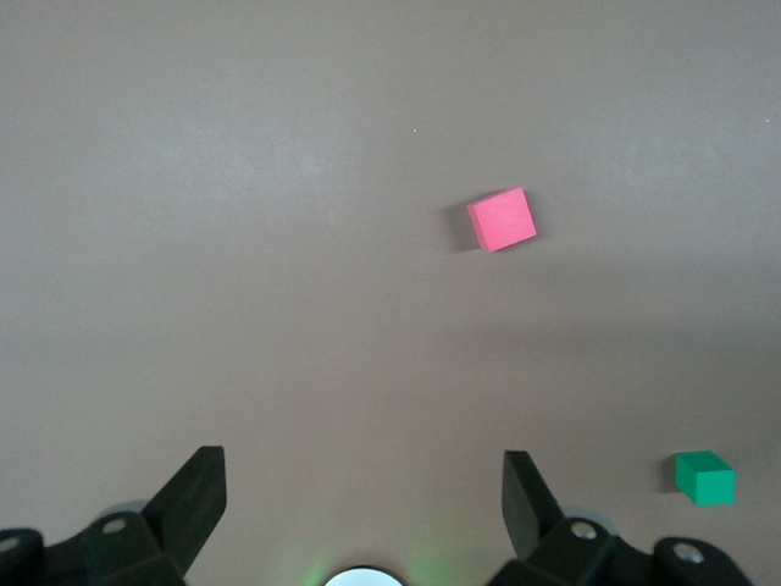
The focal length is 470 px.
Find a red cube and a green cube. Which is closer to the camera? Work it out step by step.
Red cube: pixel (502, 220), depth ~ 55.2 cm
Green cube: pixel (705, 476), depth ~ 61.9 cm
Depths: 55.2 < 61.9
Closer to the camera: red cube
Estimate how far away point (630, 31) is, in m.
0.562
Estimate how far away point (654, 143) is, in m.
0.586
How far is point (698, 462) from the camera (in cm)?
64.4
